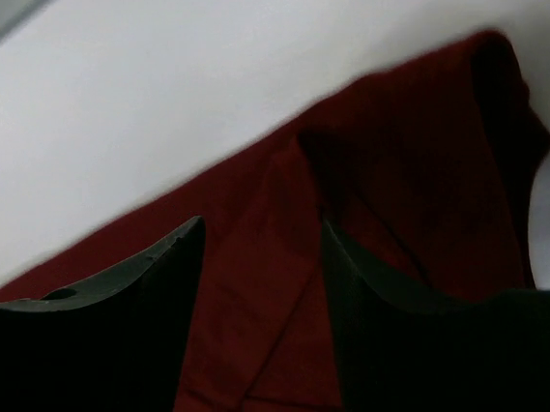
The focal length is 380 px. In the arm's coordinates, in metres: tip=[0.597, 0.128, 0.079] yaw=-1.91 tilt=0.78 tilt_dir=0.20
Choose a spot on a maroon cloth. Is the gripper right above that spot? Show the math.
Maroon cloth: pixel (420, 156)
Going straight down, the gripper lands at: (308, 197)
Error right in the picture ≈ 0.051 m
Error up in the picture ≈ 0.024 m
Picture right, in the arm's axes = (cos(yaw), sin(yaw)) = (cos(-1.91), sin(-1.91)) = (-0.333, -0.943)
Picture up, in the arm's axes = (-sin(yaw), cos(yaw)) = (0.943, -0.333)
Move = error right × picture right + error up × picture up = 0.051 × (-0.333, -0.943) + 0.024 × (0.943, -0.333) = (0.006, -0.056) m
Target = tip + move = (0.597, 0.128) + (0.006, -0.056) = (0.603, 0.072) m
Distance to move = √(0.006² + (-0.056)²) = 0.056 m
Lined up (within 0.02 m)? 0.056 ≥ 0.02, so no
